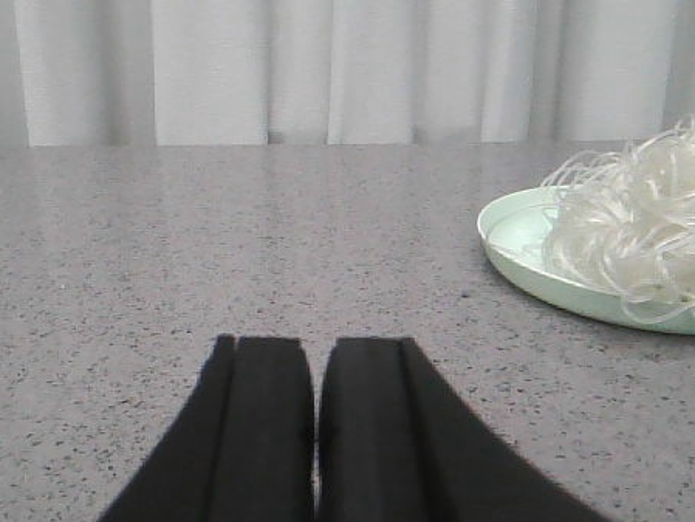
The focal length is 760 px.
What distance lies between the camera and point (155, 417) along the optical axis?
0.296 m

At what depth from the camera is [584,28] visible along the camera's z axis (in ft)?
2.337

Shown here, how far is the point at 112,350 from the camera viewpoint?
34.5cm

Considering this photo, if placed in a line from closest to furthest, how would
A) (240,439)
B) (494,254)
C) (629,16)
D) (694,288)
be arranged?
(240,439)
(694,288)
(494,254)
(629,16)

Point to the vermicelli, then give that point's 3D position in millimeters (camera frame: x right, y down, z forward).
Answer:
(686, 219), at (147, -19, 338)

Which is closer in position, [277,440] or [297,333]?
[277,440]

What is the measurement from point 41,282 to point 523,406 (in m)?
0.265

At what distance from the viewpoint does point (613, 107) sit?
2.378ft

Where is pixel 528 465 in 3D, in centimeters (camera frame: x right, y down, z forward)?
(1.9, 2.1, 8.2)

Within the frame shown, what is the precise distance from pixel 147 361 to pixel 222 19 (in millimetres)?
423

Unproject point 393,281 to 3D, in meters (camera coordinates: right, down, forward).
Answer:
(0.025, 0.011, 0.417)

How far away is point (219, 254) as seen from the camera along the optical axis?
17.87 inches

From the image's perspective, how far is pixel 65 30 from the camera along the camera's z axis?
2.197 ft

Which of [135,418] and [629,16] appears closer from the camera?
[135,418]

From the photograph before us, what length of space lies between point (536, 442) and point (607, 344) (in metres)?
0.089

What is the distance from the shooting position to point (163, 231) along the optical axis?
1.612 feet

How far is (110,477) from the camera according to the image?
26.2 centimetres

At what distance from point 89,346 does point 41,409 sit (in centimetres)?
5.1
